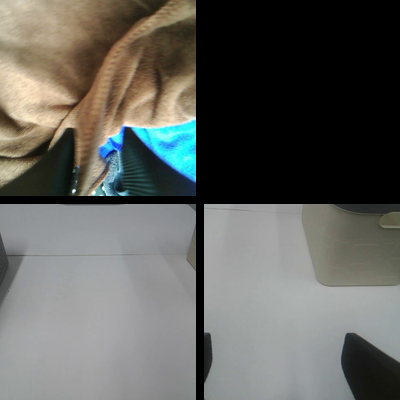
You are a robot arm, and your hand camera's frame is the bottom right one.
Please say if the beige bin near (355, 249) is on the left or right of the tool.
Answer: Right
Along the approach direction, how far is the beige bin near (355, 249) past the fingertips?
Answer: 299 millimeters
